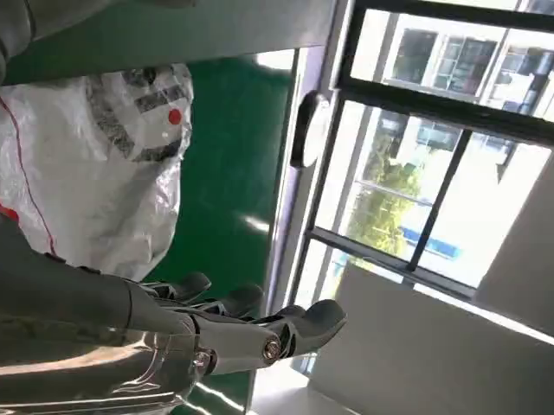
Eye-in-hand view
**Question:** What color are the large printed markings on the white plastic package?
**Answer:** Dark grey or black

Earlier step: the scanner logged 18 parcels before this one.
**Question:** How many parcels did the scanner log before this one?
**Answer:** 18 parcels

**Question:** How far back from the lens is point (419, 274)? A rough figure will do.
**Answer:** 396 cm

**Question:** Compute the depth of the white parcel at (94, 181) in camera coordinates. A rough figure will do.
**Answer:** 42 cm

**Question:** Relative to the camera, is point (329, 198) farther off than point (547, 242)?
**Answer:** Yes

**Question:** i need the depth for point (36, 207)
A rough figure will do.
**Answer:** 37 cm

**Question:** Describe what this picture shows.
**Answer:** A metallic robot hand is near a white plastic package on a green surface, with large dark-framed windows in the background.

